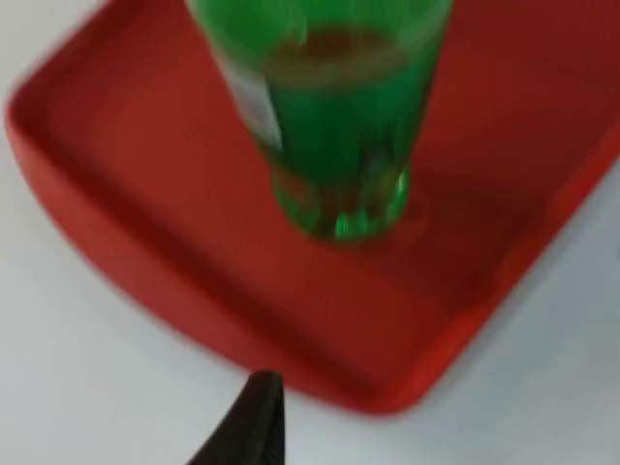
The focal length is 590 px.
Work out how far pixel [510, 432] is from the camera's viewpoint. [centimeters] No need to be exact.
25
Pixel [393, 341] is how far from the camera? [centimeters] No need to be exact.
26
Distance of pixel [164, 147] from the lens? [centimeters] No need to be exact.
30
how far away is pixel [543, 34] from the camera in this shot
[centimeters] No need to be exact.
30
